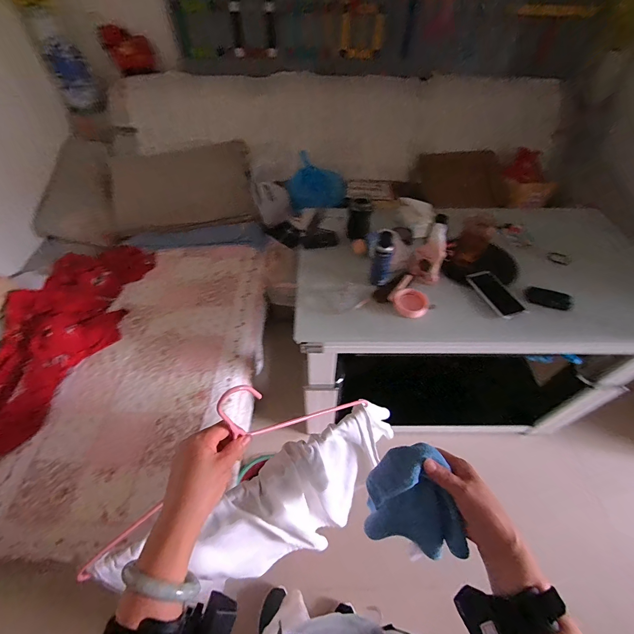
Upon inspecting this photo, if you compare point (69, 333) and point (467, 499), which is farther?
point (69, 333)

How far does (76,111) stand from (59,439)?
61.61 inches

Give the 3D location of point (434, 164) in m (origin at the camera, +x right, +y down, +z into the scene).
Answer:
(0.550, -0.716, 1.485)

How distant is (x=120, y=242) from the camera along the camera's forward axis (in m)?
1.459

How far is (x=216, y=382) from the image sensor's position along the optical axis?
3.399ft

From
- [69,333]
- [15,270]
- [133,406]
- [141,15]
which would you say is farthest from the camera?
[141,15]

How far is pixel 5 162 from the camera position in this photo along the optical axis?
1355 mm

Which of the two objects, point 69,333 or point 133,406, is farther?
point 69,333

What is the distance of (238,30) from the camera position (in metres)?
1.484

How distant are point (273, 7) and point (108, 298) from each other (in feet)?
4.826

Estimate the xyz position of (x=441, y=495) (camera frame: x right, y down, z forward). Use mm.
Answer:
(157, 225, 399)

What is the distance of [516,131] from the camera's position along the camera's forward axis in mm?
1178

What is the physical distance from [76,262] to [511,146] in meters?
1.851

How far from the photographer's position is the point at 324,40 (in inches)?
57.08

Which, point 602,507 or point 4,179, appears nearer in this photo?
point 4,179

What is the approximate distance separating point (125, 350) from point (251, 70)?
1492 millimetres

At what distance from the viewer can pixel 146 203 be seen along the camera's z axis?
150.5 centimetres

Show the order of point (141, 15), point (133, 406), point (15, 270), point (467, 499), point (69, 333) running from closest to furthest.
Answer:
point (467, 499)
point (133, 406)
point (69, 333)
point (15, 270)
point (141, 15)

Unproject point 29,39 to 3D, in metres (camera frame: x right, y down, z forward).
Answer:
(-1.244, -1.200, 1.369)

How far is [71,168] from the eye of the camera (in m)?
1.579

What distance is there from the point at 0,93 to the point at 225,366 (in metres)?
1.559

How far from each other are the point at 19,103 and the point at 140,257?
88.2 centimetres

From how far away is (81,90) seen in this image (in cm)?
153.4
